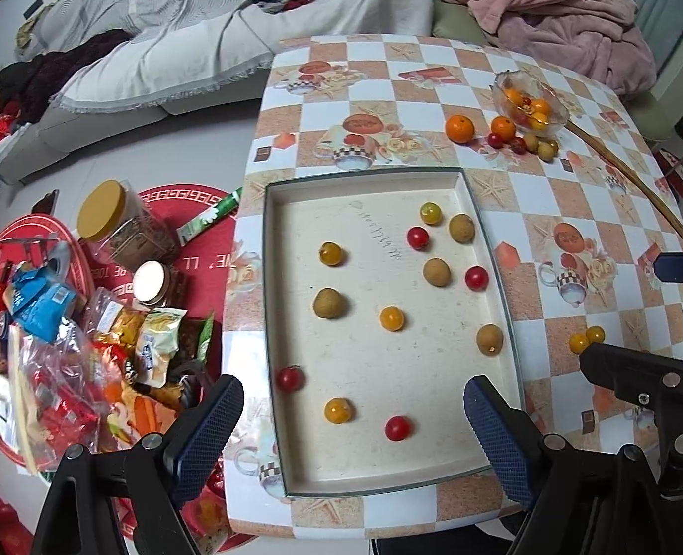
Please report the distance between the lens and the surface at [282, 203].
=> 32.3 centimetres.
What's the as-the-crow-flies distance from the surface at [367, 513] to the surface at [289, 387]?
=> 13.7 centimetres.
Roughly how far is the surface at [318, 482] from the surface at [243, 508] in the actual scene?
=> 8.2 centimetres.
